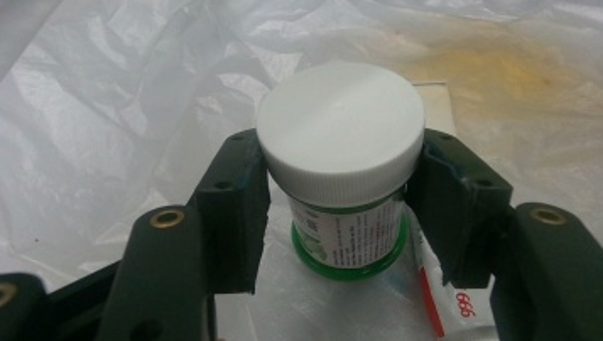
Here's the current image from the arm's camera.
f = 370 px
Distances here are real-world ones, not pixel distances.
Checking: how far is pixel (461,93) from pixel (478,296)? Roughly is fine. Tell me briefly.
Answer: ~4 inches
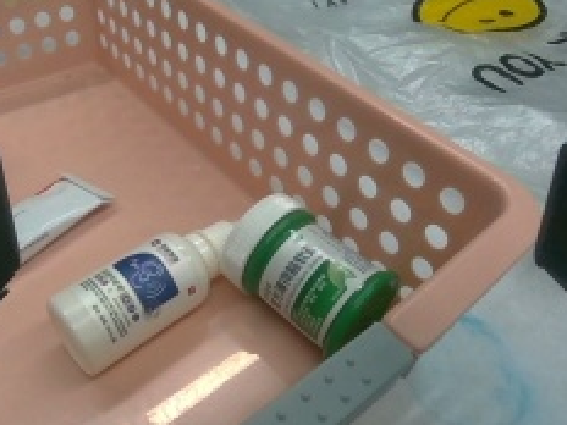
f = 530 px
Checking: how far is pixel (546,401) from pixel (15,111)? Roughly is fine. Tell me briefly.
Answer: ~12 inches
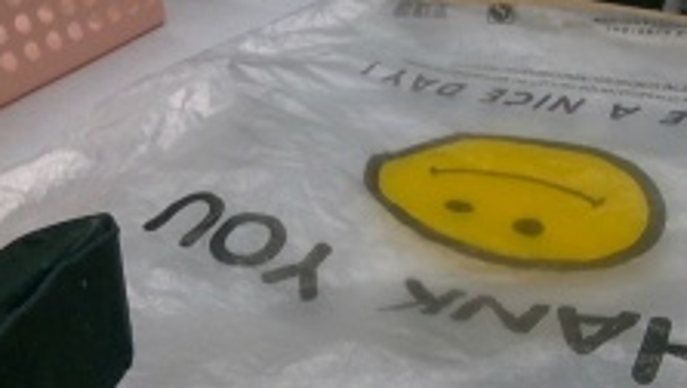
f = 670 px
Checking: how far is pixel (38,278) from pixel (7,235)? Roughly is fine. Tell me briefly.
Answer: ~9 inches
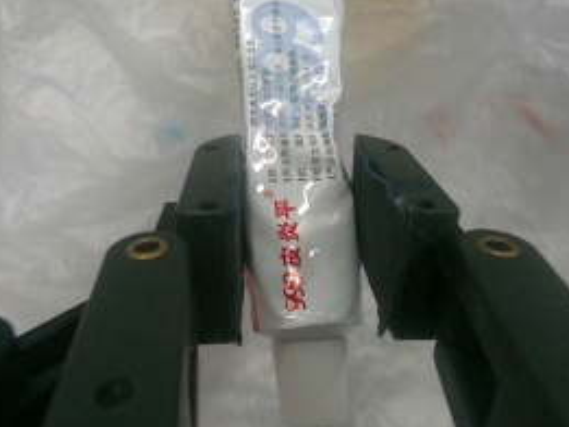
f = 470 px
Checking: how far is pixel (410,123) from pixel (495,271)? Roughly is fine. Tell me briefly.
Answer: ~5 inches
